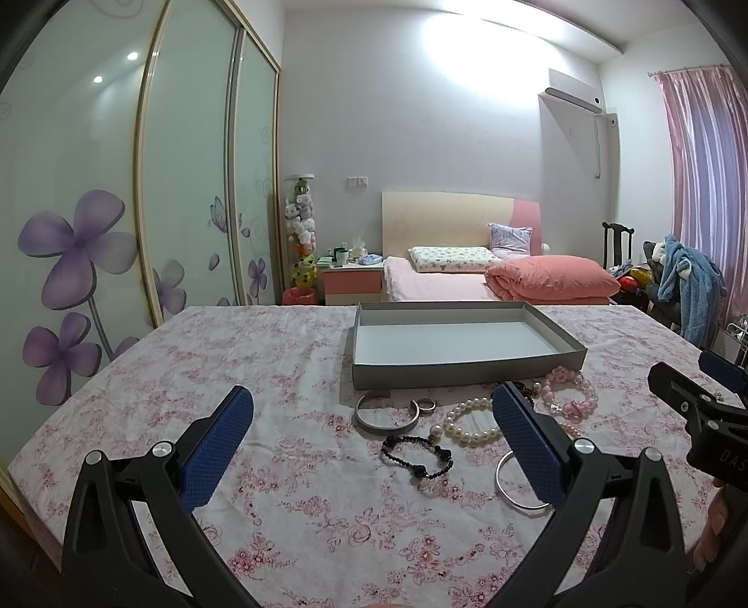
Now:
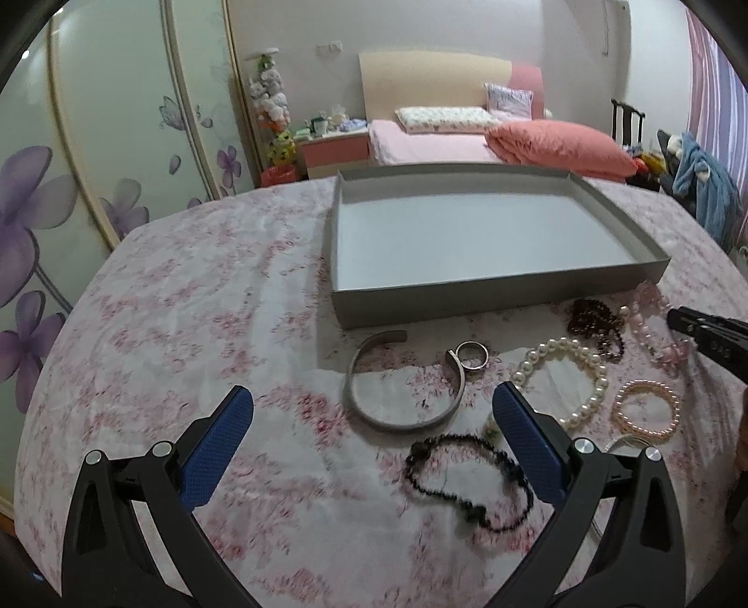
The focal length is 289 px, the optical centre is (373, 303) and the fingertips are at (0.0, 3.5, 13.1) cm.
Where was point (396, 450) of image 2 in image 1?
[377, 441]
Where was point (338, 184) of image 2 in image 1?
[357, 312]
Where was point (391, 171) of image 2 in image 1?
[398, 306]
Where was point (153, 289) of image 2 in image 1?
[220, 352]
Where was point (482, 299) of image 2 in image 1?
[438, 377]
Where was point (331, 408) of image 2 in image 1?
[344, 421]
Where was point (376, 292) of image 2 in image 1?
[376, 366]
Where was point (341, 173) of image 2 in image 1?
[361, 305]
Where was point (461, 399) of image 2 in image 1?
[417, 422]
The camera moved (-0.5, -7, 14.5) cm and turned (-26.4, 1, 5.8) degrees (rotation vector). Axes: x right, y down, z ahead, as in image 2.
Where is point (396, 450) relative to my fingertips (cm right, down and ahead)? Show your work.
In image 1: (377, 441)
Lens distortion: small
Without the rotation = (377, 441) rotated by (26.4, -1, -5.8) degrees = (378, 298)
Shift in y = 298 − 450 = -152 px
Pixels from centre = 298 − 303 = -5 px
Depth = (focal length × move down − pixels from centre × move ahead) / shift = (289 × (-7) − (-5) × 14.5) / (-152) = (-2023 − (-72.5)) / (-152) = -1950.5 / (-152) = 12.8 cm
Right of the camera ≈ 1.1 cm
Down from the camera ≈ 7.2 cm
Offset = (right, down, depth) − fingertips = (1.1, 7.2, 12.8) − (0.0, 3.5, 13.1) = (1.1, 3.7, -0.3) cm
Between the fingers? no
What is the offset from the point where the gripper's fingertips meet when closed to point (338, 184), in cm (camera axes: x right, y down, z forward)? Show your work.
In image 1: (357, 312)
Lens distortion: too large to triangulate
Depth ≈ 28.8 cm
Right of the camera ≈ -3.7 cm
Down from the camera ≈ -12.6 cm
Offset = (right, down, depth) − fingertips = (-3.7, -12.6, 28.8) − (0.0, 3.5, 13.1) = (-3.7, -16.1, 15.7) cm
Between the fingers? no
